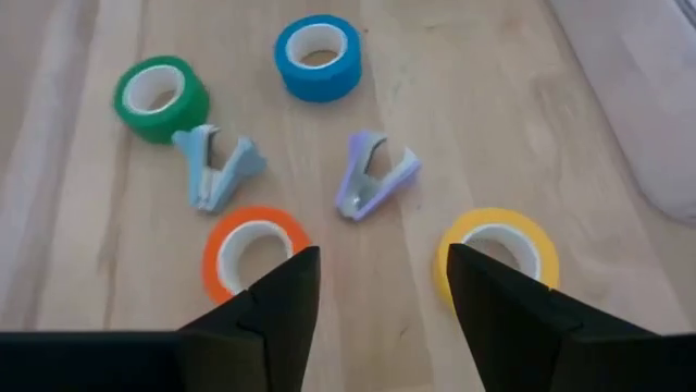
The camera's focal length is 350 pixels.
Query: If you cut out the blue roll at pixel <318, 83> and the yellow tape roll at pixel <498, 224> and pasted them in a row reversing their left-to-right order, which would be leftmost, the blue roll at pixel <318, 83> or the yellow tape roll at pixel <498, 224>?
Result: the yellow tape roll
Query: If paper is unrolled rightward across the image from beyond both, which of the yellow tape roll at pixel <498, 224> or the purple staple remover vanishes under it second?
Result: the yellow tape roll
